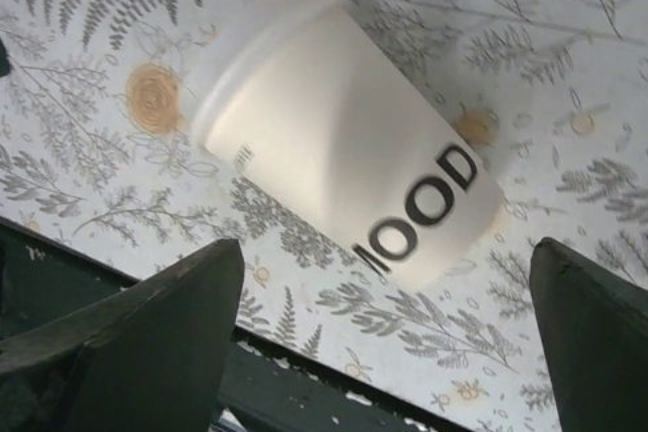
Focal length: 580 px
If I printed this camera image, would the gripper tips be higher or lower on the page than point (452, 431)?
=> Higher
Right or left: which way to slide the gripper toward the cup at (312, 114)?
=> Left!
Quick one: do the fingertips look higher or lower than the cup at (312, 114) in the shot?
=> Lower
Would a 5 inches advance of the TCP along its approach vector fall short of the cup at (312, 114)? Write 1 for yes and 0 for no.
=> 0
